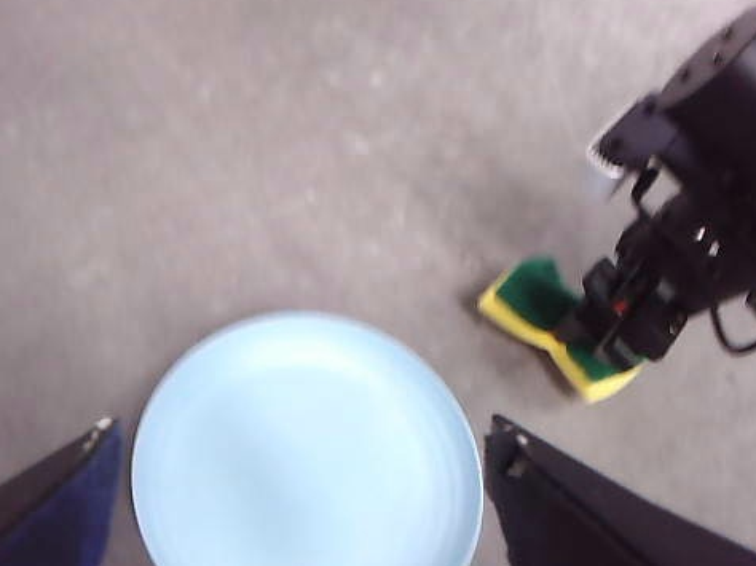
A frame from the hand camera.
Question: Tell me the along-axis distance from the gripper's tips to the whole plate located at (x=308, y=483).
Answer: ~9.9 inches

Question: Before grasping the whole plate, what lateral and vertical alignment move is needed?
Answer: right 0.1 inches / down 7.3 inches

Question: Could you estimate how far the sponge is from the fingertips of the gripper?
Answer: ~15.7 inches

